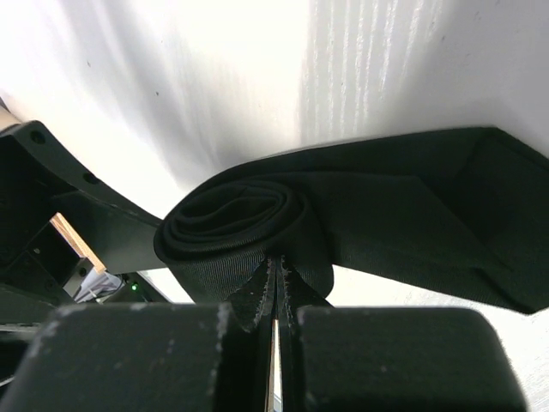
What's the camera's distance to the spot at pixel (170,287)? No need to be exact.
0.52 m or so.

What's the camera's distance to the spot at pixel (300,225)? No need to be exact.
0.14 m or so.

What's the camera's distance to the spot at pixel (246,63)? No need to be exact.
0.16 m or so.

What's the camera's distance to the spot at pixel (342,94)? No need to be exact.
0.13 m or so.

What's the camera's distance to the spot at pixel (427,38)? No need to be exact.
0.10 m or so.

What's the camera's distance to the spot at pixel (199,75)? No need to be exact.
0.18 m or so.

